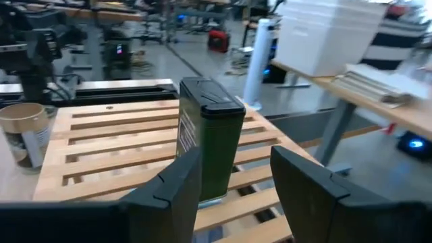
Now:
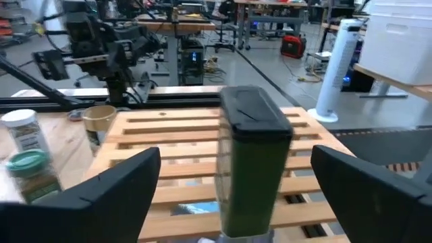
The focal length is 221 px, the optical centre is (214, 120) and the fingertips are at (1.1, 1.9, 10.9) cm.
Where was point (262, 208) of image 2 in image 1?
[222, 176]
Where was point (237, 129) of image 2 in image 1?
[205, 110]
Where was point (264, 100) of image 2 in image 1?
[219, 87]
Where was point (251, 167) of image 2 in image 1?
[216, 140]
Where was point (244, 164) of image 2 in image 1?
[211, 138]
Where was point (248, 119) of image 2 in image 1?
[211, 102]
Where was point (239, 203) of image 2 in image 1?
[207, 172]
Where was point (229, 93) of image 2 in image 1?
[190, 83]
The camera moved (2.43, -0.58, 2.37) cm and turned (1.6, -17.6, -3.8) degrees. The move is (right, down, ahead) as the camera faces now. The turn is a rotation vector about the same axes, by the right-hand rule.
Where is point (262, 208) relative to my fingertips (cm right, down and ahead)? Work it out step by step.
Match in image 1: (222, 176)
Lens distortion: small
Without the rotation = (222, 176) rotated by (-1.6, 17.6, 3.8) degrees = (289, 189)
Disparity in x = 289 - 262 = 27 px
Pixels from centre = 289 - 214 = 75 px
Depth = (focal length * move right - pixels from centre * move ahead) / disparity = (221 * 2.43 - 75 * 2.37) / 27 = (537.03 - 177.75) / 27 = 359.28 / 27 = 13.3 cm
Right of the camera = (x - centre x) * depth / focal length = (262 - 214) * 13.3 / 221 = 2.9 cm
Down from the camera = (y - centre y) * depth / focal length = (208 - 120) * 13.3 / 221 = 5.3 cm
From the fingertips = (right, down, depth) - fingertips = (2.9, 5.3, 13.3) - (1.1, 1.9, 10.9) = (1.8, 3.4, 2.4) cm
Would the fingertips close on that exact spot? no
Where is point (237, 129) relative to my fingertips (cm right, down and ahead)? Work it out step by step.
Match in image 1: (205, 110)
Lens distortion: small
Without the rotation = (205, 110) rotated by (-1.6, 17.6, 3.8) degrees = (275, 118)
Disparity in x = 275 - 237 = 38 px
Pixels from centre = 275 - 214 = 61 px
Depth = (focal length * move right - pixels from centre * move ahead) / disparity = (221 * 2.43 - 61 * 2.37) / 38 = (537.03 - 144.57) / 38 = 392.46 / 38 = 10.3 cm
Right of the camera = (x - centre x) * depth / focal length = (237 - 214) * 10.3 / 221 = 1.1 cm
Down from the camera = (y - centre y) * depth / focal length = (129 - 120) * 10.3 / 221 = 0.4 cm
From the fingertips = (right, down, depth) - fingertips = (1.1, 0.4, 10.3) - (1.1, 1.9, 10.9) = (0.0, -1.5, -0.6) cm
Would the fingertips close on that exact spot? maybe
